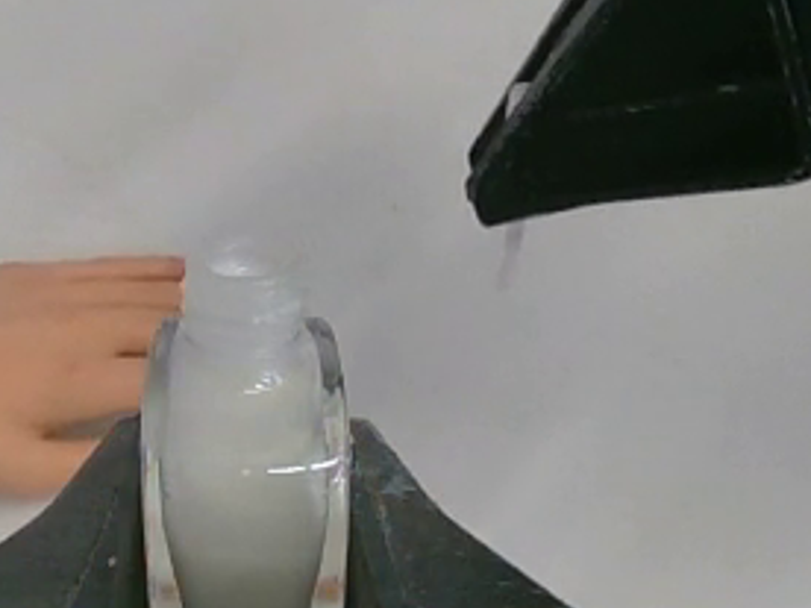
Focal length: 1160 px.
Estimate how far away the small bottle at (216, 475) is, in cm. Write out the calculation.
True size ~ 2.0 cm
Edge pixels: (145, 475), (345, 475)
Size in pixels = 345 - 145 = 200 px
Distance = focal length * true size / size in pixels = 1160 * 2.0 / 200 = 11.6 cm
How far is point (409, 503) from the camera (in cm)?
11.6
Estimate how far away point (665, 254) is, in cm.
49.3
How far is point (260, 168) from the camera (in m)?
0.48
